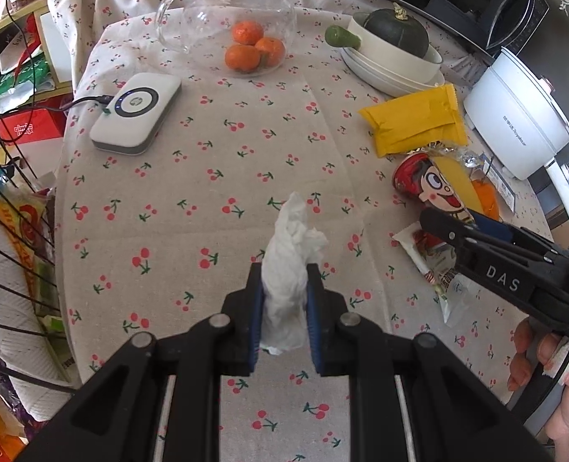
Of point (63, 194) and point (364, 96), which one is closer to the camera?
point (63, 194)

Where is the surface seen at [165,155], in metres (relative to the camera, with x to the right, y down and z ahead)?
(-0.096, -0.059, 0.182)

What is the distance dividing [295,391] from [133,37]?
437 mm

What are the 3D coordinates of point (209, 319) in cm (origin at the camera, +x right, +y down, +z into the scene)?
(-2.4, 2.9, 7.7)

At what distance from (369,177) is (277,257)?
15.4 centimetres

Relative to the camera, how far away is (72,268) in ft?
0.426

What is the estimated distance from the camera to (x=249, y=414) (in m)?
0.130

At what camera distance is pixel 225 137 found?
0.203 meters

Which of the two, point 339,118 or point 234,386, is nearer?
point 234,386

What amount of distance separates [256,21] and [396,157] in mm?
242

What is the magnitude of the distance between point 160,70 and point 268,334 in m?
0.276

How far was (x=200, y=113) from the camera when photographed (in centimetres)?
20.6

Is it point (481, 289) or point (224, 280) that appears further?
point (481, 289)

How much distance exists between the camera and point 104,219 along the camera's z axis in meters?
0.150

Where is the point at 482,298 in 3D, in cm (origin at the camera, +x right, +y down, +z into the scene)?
(21.8, 8.1, 21.3)

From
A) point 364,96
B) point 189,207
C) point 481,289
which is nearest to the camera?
point 189,207

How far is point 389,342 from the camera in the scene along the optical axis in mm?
72

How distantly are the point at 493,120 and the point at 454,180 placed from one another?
0.797ft

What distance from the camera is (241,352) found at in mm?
69

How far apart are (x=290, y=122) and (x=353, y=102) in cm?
10.1

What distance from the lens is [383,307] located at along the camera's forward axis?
0.181m

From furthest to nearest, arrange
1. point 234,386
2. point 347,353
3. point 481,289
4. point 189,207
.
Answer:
point 481,289 → point 189,207 → point 234,386 → point 347,353

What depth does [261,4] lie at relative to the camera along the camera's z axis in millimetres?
217
